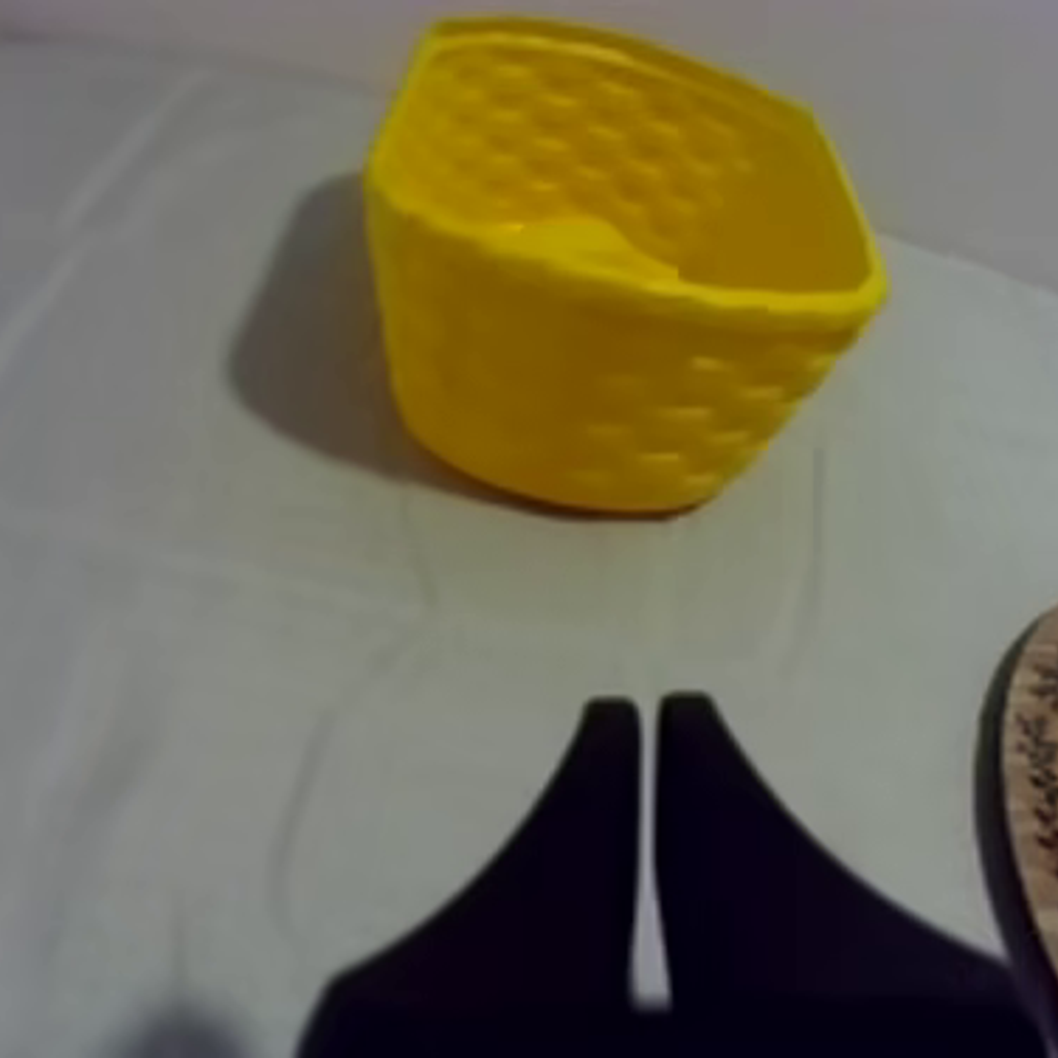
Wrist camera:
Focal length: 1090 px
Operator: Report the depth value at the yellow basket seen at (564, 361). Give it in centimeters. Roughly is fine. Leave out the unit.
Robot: 36
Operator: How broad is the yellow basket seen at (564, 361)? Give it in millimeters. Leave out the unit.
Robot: 174
